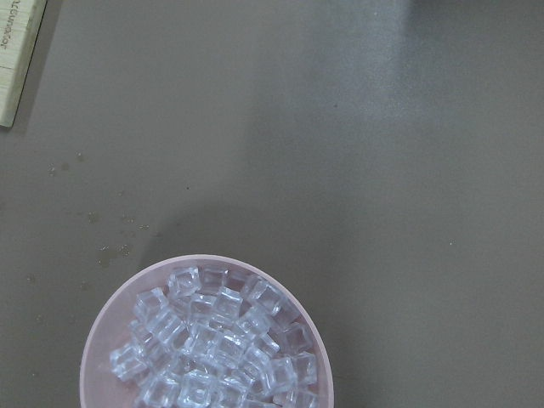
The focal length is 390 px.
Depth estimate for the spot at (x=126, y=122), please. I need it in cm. Roughly 43.3 cm.
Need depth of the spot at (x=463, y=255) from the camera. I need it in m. Close to 0.362 m.
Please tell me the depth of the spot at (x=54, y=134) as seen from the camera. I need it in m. I'd estimate 0.447 m.
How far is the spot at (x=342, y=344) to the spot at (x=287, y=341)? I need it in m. I'd say 0.075 m.
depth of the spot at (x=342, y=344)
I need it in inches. Roughly 14.7 in from the viewpoint.
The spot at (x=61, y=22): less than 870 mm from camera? Yes
